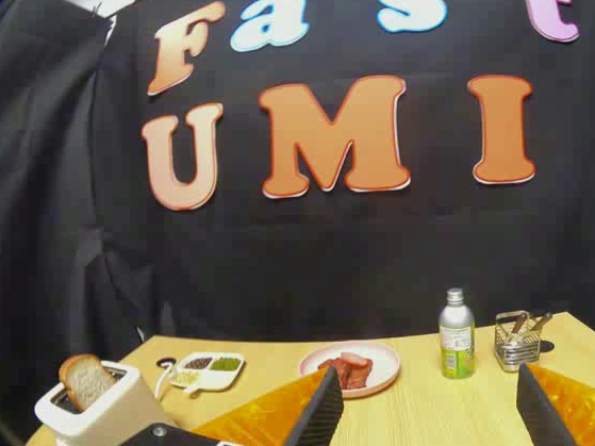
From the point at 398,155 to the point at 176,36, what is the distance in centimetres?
86.8

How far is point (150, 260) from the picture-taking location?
1076 millimetres

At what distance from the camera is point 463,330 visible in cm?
50.1

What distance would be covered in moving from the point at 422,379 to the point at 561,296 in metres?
0.495

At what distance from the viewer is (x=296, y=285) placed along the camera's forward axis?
904mm

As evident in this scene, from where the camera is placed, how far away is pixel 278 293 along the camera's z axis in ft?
3.031

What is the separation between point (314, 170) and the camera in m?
0.844

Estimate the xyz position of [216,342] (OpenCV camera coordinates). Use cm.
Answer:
(-22.5, 32.8, 82.2)

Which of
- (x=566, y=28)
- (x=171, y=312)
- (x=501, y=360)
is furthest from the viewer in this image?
(x=171, y=312)

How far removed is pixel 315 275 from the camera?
88.3 centimetres

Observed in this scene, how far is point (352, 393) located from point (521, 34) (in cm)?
100.7

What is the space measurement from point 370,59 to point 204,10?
624mm

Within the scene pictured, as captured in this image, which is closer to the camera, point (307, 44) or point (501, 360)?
point (501, 360)

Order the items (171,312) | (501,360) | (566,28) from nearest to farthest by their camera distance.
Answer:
(501,360) → (566,28) → (171,312)

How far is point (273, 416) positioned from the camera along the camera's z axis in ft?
0.347

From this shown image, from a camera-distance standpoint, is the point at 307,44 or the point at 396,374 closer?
the point at 396,374

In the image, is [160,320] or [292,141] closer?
[292,141]

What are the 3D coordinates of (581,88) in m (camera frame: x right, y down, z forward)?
(0.667, -0.411, 0.596)

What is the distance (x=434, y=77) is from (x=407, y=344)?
0.716 m

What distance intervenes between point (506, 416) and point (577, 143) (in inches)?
28.97

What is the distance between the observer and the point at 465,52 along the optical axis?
2.257ft

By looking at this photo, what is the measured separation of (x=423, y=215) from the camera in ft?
2.560

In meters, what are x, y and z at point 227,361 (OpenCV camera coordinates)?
(-0.173, 0.325, 0.689)
